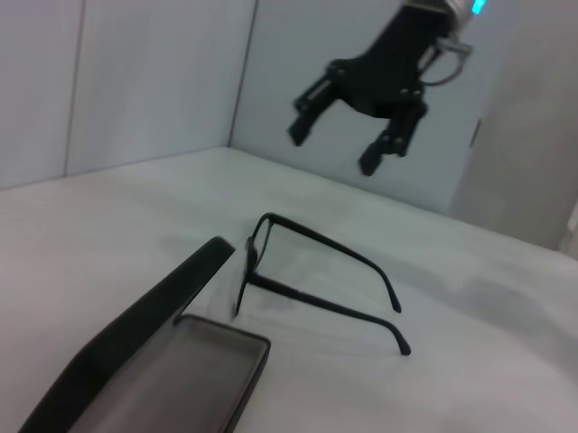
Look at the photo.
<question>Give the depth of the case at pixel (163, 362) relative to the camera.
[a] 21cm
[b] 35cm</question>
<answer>[b]</answer>
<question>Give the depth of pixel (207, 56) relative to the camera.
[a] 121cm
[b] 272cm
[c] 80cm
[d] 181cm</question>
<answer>[c]</answer>
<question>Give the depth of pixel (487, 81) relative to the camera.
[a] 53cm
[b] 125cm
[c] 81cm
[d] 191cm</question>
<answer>[c]</answer>
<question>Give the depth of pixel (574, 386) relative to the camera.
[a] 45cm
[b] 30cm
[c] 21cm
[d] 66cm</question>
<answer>[a]</answer>
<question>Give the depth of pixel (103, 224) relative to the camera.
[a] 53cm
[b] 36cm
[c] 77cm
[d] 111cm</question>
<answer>[a]</answer>
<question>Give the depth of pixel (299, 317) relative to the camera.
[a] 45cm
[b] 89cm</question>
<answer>[a]</answer>
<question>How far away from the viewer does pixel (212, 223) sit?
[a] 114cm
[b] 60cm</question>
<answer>[b]</answer>
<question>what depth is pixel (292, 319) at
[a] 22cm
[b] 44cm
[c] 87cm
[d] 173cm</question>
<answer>[b]</answer>
